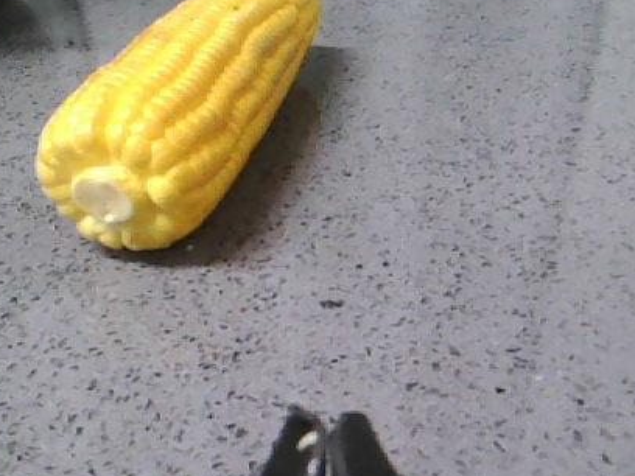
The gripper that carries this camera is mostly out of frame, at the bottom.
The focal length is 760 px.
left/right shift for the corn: Left: 4.7 centimeters.
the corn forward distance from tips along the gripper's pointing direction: 9.2 centimeters.
